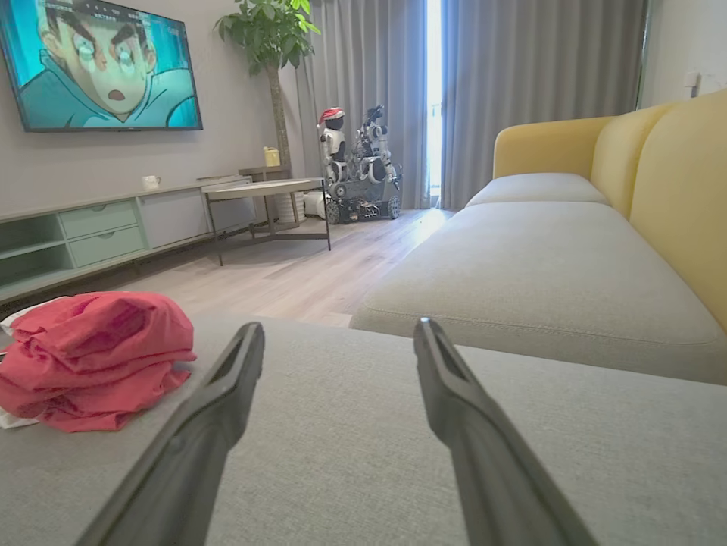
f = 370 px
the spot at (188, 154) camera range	2.8 metres
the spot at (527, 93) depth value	3.3 metres
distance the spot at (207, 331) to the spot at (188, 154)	2.7 metres
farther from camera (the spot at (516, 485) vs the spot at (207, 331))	the spot at (207, 331)
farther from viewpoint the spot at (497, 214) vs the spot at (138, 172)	the spot at (138, 172)
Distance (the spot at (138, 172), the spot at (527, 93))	3.1 metres
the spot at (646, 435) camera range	0.3 metres
